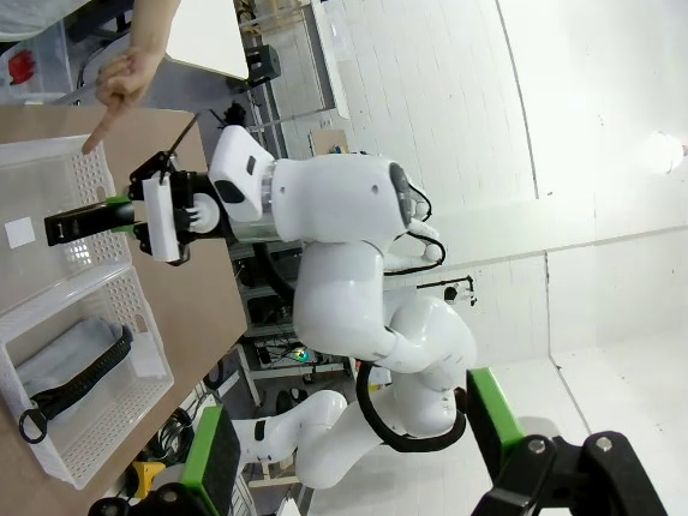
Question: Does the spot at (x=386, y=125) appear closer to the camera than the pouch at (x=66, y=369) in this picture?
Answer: No

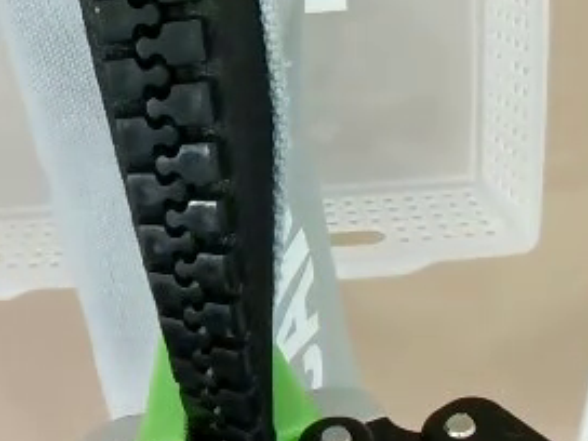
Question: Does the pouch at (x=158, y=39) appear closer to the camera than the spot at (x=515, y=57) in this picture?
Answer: Yes

